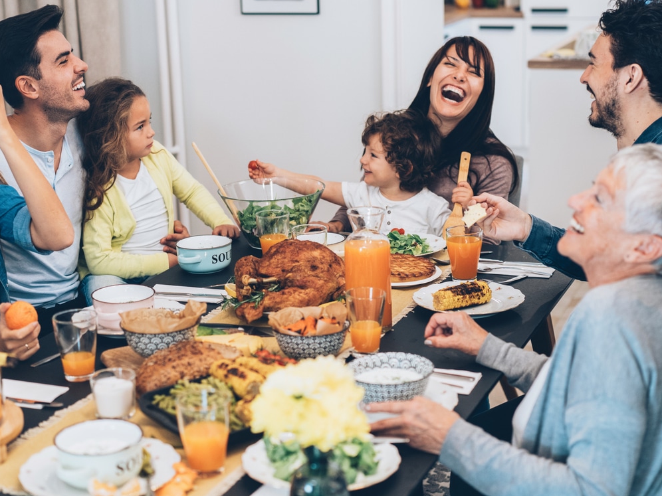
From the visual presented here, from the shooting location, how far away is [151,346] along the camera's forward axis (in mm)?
1546

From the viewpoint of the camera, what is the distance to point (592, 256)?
4.13ft

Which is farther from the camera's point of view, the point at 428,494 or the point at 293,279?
the point at 428,494

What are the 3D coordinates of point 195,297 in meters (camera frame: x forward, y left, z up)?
(1.99, 0.33, -0.12)

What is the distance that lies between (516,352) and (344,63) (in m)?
2.64

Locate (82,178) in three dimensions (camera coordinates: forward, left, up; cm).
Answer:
(261, 79, 22)

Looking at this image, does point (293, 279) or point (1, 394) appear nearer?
point (1, 394)

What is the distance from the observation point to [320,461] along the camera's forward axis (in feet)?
3.22

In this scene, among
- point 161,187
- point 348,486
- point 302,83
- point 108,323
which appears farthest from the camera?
point 302,83

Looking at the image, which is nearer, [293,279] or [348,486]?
[348,486]

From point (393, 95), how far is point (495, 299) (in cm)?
212

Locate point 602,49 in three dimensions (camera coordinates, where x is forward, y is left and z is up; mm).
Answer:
(2181, -717, 525)

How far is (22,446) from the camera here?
1298mm

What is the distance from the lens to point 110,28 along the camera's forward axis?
3.51m

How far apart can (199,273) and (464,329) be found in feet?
2.79

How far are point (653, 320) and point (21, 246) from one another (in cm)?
169

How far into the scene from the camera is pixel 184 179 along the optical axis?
2974mm

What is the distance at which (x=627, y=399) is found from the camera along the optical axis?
1.12 m

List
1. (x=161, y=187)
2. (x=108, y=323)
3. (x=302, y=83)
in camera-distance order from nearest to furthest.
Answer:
(x=108, y=323), (x=161, y=187), (x=302, y=83)

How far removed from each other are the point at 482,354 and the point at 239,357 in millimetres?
477

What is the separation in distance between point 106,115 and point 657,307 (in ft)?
6.29

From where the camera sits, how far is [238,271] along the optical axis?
1.90 m

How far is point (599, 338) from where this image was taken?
3.78ft
